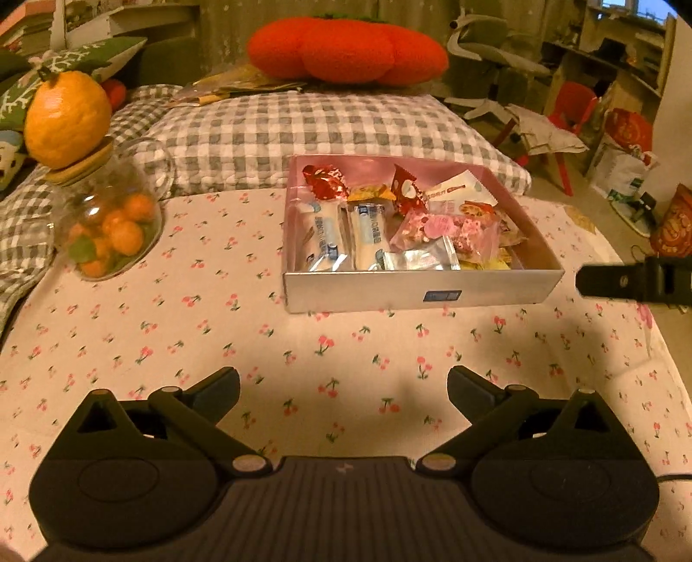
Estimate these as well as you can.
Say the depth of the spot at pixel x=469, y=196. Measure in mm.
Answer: 346 mm
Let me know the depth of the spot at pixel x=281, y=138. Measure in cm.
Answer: 36.8 cm
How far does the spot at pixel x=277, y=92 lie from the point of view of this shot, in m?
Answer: 0.468 m
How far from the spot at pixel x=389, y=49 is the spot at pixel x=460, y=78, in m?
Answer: 1.735 m
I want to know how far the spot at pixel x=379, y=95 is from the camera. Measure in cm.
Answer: 46.6 cm
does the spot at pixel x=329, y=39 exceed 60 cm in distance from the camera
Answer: No
